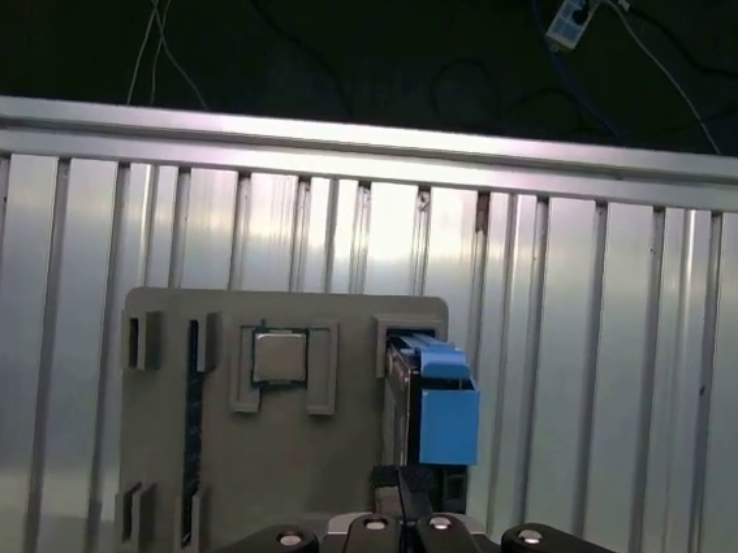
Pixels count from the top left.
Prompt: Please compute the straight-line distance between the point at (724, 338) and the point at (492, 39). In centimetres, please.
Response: About 103.8 centimetres.

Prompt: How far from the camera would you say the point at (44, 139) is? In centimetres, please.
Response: Its depth is about 34.1 centimetres.

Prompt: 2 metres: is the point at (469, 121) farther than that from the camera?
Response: no

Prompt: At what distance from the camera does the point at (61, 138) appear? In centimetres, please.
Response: The point at (61, 138) sits about 34.1 centimetres away.

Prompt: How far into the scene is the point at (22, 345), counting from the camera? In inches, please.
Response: 13.2 inches.

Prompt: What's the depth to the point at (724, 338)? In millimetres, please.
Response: Looks like 348 millimetres.

